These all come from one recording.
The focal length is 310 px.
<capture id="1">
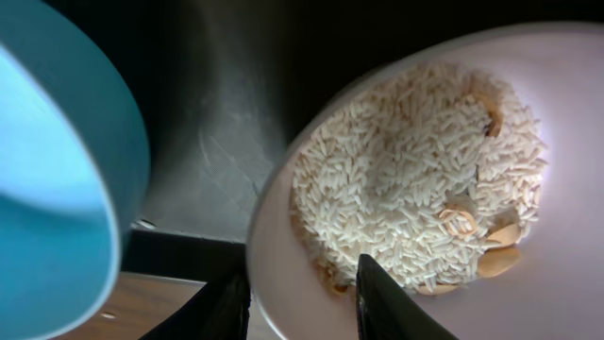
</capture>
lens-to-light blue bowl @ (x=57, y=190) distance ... 0.124 m
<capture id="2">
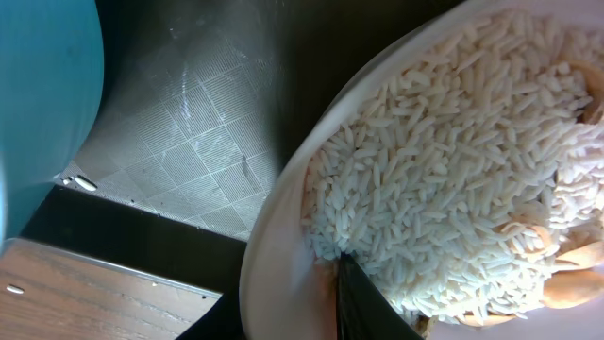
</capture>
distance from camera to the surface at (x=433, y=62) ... 0.078 m
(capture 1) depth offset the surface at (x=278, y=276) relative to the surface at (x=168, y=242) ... -0.038 m
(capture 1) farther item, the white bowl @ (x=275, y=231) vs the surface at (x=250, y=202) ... the surface at (x=250, y=202)
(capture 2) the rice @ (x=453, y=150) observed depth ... 0.083 m
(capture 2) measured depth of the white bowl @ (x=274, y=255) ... 0.080 m
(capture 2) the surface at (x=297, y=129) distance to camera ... 0.089 m
